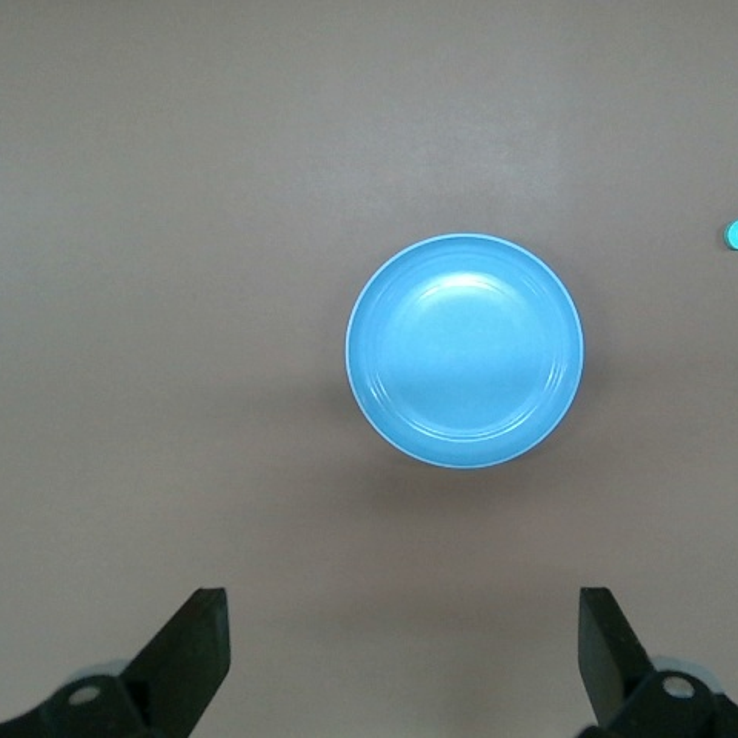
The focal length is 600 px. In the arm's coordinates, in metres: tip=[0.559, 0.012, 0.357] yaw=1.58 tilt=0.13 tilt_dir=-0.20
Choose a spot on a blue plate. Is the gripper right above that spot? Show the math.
Blue plate: pixel (463, 337)
Spot straight below the gripper: (442, 358)
Error right in the image: about 0.019 m
Error up in the image: about 0.018 m
Image right, in the arm's axes = (cos(yaw), sin(yaw)) = (cos(1.58), sin(1.58)) = (-0.009, 1.000)
Image up, in the arm's axes = (-sin(yaw), cos(yaw)) = (-1.000, -0.009)
Move = error right * image right + error up * image up = 0.019 * (-0.009, 1.000) + 0.018 * (-1.000, -0.009) = (-0.018, 0.019) m
Target = tip + move = (0.559, 0.012) + (-0.018, 0.019) = (0.541, 0.031) m
Length of the move = sqrt((-0.018)^2 + 0.019^2) = 0.026 m
Lined up (within 0.02 m)? 0.026 >= 0.02, so no
